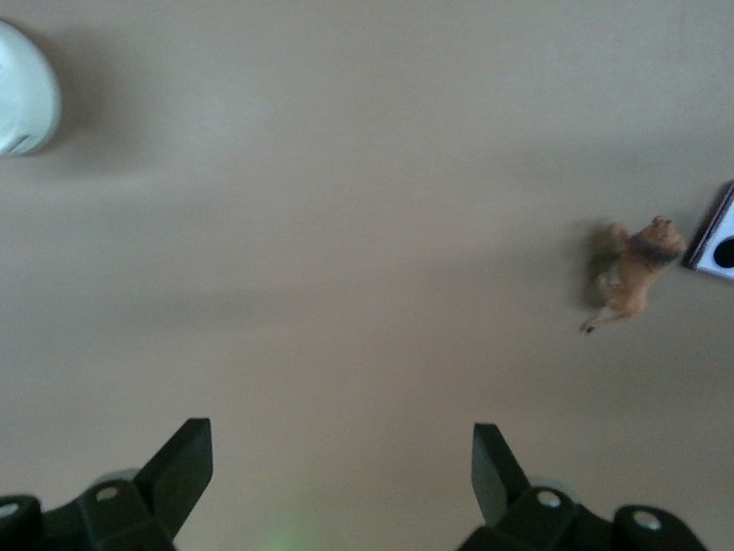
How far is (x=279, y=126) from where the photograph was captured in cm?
40.2

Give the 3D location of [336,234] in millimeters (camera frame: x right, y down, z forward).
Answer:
(-33, -44, 431)

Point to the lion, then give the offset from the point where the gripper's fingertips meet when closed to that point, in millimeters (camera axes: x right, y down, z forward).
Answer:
(631, 270), offset (247, -71, 237)

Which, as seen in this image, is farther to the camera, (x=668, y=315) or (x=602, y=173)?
(x=668, y=315)

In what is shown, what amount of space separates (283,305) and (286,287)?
0.020 m

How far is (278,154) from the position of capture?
41.0cm

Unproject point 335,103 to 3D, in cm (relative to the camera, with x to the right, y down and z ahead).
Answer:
(-3.1, -15.7, 39.4)

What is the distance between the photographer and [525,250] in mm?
428

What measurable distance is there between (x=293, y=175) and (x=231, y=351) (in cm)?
20.1

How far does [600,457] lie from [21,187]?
2.205 ft

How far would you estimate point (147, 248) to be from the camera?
0.444 metres

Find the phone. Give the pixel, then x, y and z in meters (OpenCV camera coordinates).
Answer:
(717, 235), at (0.314, -0.040, 0.399)

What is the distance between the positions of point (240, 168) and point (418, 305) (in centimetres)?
21.8

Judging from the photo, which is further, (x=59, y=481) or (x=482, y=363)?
(x=59, y=481)

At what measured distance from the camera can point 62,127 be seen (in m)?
0.410

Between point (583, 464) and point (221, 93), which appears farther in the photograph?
point (583, 464)

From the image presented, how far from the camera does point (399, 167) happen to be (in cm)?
40.9

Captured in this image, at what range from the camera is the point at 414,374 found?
477mm

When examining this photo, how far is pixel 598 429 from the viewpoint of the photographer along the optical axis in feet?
1.604
